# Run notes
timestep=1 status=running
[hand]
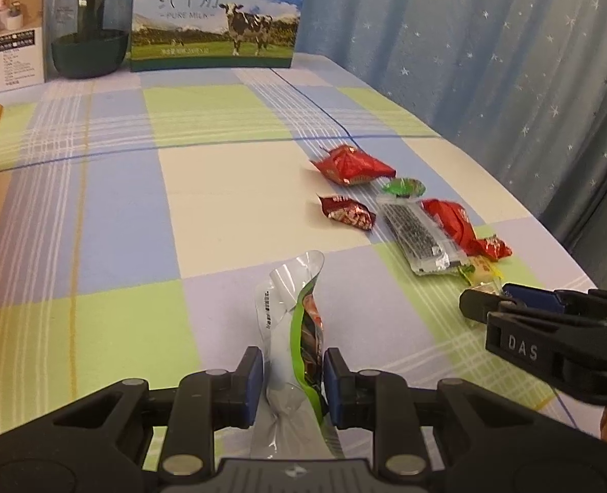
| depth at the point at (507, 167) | 103.6 cm. |
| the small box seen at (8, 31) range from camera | 35.9 cm. |
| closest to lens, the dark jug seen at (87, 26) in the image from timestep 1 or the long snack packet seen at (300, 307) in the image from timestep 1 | The long snack packet. |
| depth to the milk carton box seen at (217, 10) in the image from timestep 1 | 49.7 cm. |
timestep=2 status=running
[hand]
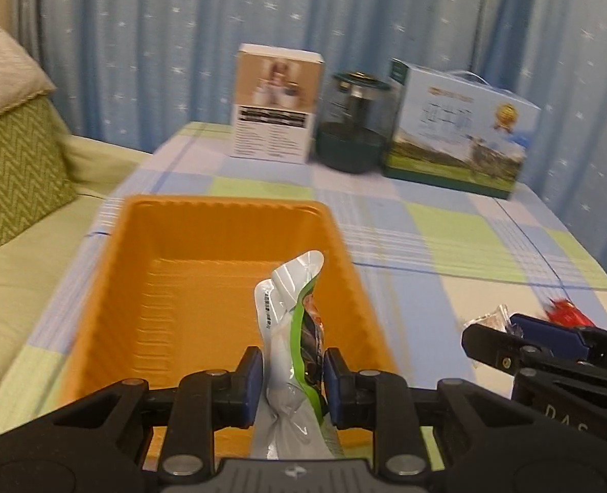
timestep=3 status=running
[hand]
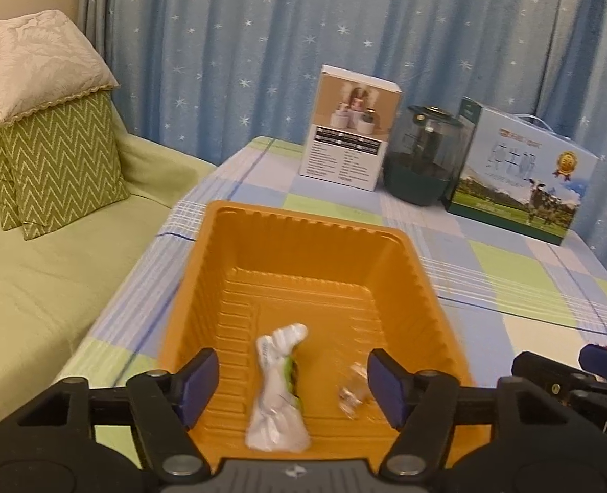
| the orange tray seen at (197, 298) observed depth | 27.2 cm. |
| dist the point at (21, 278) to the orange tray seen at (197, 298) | 73.7 cm. |
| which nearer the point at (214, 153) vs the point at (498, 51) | The point at (498, 51). |
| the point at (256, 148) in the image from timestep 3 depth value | 72.0 cm. |
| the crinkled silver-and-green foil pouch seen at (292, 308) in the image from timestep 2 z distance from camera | 14.8 cm. |
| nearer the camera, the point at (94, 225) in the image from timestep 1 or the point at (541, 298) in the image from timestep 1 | The point at (541, 298) in the image from timestep 1. |
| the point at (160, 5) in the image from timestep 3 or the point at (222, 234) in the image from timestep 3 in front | The point at (222, 234) in the image from timestep 3. |
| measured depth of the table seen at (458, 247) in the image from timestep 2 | 50.4 cm. |
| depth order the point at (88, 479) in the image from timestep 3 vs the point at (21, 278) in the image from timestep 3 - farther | The point at (21, 278) in the image from timestep 3. |
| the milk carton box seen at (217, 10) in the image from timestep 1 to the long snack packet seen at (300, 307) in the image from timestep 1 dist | 53.5 cm. |
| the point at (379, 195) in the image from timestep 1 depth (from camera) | 32.3 cm. |
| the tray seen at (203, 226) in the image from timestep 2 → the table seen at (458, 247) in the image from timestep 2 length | 34.2 cm. |
